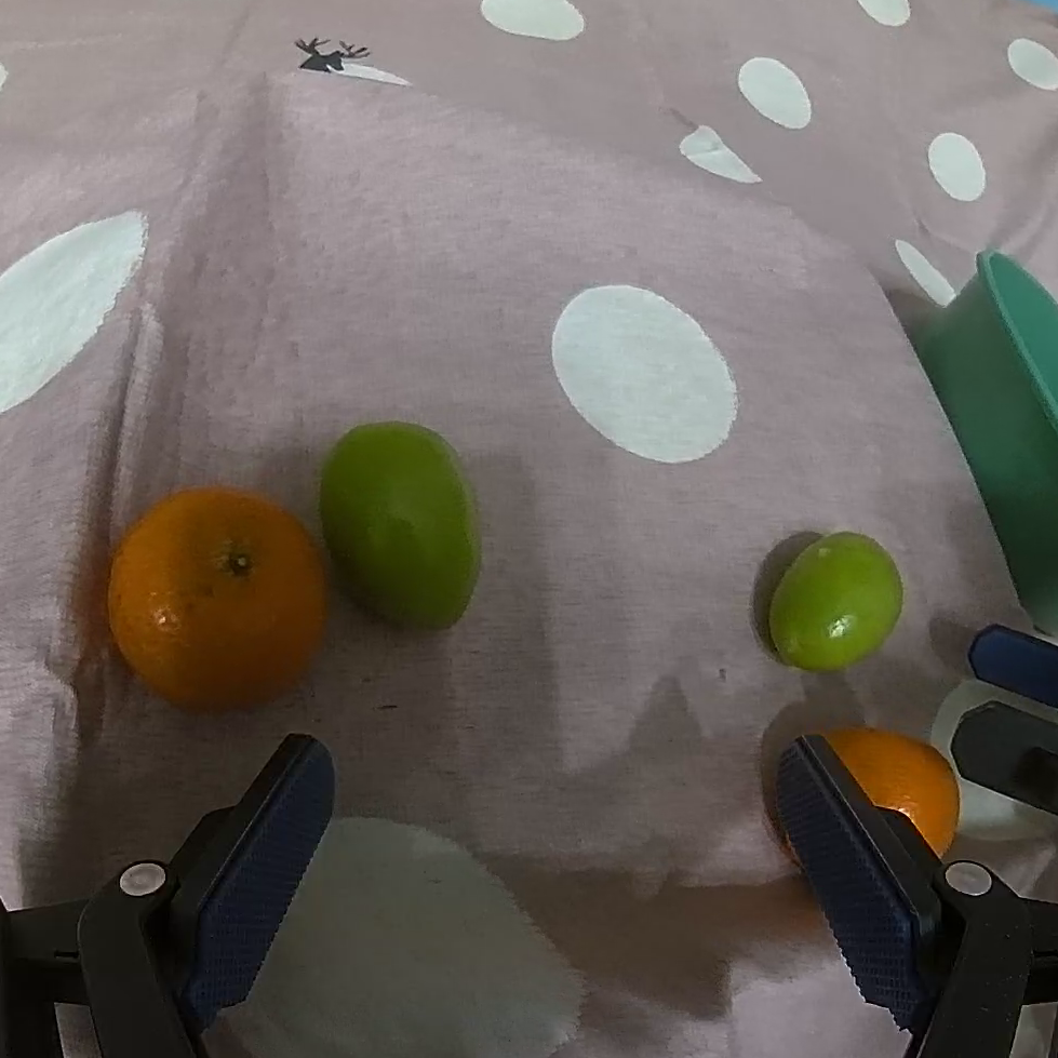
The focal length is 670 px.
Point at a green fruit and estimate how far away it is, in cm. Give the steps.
Pixel: (399, 522)
Endpoints: (385, 421), (413, 629)
Apparent size = √((413 - 385)² + (629 - 421)²) = 210 px
True size ≈ 4.4 cm
Distance from the camera = focal length × true size / apparent size = 670 × 4.4 / 210 = 14.0 cm
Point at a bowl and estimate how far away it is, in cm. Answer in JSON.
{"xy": [1050, 430], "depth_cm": 19.6}
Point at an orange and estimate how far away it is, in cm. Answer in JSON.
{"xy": [219, 596], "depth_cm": 10.1}
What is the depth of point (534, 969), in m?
0.110
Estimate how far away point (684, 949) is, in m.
0.119
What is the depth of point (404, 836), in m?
0.130
